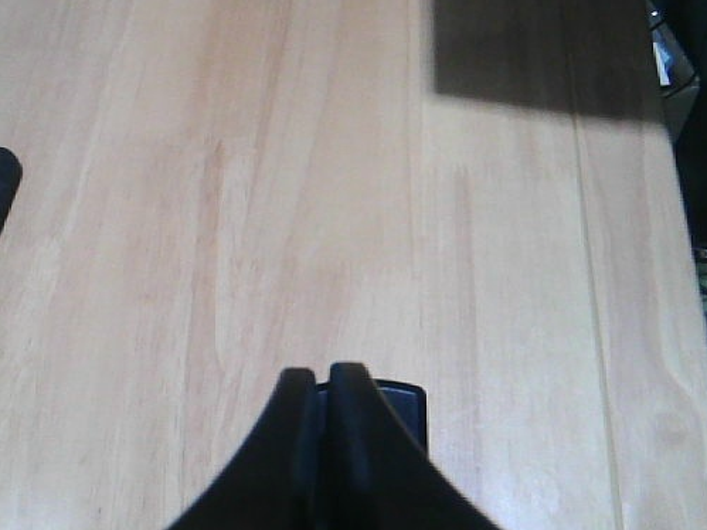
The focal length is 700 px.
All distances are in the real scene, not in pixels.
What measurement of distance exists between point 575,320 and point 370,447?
20.4cm

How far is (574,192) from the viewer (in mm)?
301

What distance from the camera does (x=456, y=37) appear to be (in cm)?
33.9

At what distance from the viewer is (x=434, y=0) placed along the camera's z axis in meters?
0.349

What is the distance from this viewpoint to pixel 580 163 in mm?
307

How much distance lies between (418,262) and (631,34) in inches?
6.58

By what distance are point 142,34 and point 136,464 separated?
0.212 meters

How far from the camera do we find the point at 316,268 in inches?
10.99

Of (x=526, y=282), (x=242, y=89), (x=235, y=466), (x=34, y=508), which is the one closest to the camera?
(x=235, y=466)

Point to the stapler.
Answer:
[405,410]

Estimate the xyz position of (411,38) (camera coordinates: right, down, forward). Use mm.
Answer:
(28, -110, 338)

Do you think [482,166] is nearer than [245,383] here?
No

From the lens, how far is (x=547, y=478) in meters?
0.248

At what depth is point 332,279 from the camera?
27.7cm

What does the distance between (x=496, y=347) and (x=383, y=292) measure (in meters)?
0.047

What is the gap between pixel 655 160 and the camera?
309mm

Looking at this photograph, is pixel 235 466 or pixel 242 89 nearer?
pixel 235 466

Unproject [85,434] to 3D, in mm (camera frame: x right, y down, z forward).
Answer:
(-96, 61, 251)
